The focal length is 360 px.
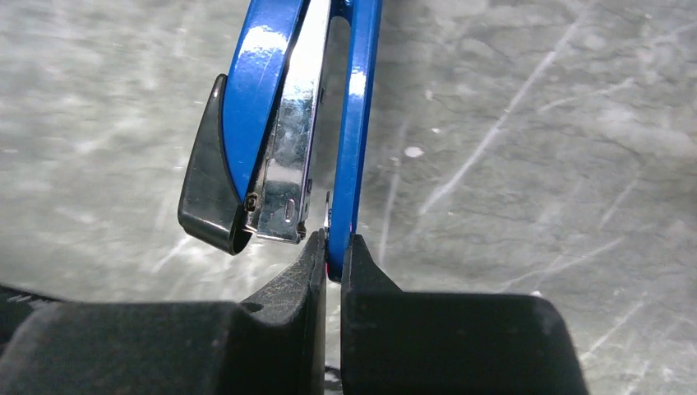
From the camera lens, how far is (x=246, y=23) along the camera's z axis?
130 millimetres

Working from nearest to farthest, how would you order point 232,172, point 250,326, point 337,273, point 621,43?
point 250,326, point 337,273, point 232,172, point 621,43

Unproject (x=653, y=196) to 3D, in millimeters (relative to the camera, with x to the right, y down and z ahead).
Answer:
(154, 0, 182)

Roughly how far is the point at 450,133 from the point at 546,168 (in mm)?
53

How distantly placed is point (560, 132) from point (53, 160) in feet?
0.871

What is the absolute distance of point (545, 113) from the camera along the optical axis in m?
0.175

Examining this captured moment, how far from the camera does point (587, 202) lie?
0.603 ft

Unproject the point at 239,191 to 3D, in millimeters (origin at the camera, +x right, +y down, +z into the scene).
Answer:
(-42, -2, 131)

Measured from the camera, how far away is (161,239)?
0.197 m

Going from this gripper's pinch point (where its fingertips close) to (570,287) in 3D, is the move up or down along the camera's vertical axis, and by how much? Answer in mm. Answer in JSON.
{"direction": "down", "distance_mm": 32}

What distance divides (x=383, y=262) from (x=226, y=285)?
0.090 metres

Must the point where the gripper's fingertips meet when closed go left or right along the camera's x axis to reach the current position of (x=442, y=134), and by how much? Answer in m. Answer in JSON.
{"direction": "right", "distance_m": 0.050}

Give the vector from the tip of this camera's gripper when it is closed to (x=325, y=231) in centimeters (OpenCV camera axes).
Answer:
(-0.6, -0.4, -0.6)

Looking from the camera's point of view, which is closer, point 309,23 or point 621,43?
point 309,23

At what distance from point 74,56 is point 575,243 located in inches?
10.88

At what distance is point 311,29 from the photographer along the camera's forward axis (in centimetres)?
13.1

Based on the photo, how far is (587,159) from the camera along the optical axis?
7.05 inches

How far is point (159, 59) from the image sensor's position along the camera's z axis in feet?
0.578

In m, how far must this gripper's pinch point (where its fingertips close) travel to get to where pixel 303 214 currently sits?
0.022

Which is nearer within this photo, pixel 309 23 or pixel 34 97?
pixel 309 23

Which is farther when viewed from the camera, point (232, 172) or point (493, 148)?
point (493, 148)

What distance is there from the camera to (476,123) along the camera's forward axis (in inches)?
6.99

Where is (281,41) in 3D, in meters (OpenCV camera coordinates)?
(-0.027, -0.056, 0.129)

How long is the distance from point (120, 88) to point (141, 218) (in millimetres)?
69

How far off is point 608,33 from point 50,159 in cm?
29.0

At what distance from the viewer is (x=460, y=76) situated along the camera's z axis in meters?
0.173

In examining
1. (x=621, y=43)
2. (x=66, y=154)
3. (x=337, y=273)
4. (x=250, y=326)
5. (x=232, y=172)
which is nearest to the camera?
(x=250, y=326)
